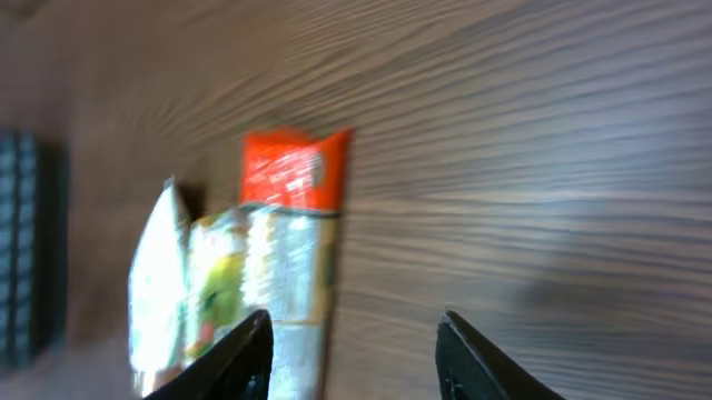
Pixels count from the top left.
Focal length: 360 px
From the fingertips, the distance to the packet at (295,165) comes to 18.2 centimetres.
